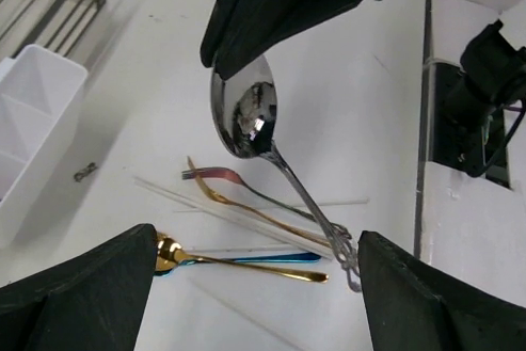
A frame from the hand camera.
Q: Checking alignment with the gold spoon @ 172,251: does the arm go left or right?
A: left
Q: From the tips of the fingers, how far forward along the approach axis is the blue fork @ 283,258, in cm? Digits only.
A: 15
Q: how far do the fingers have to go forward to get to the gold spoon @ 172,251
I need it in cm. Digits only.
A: 14
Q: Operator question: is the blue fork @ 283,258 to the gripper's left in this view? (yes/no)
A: No
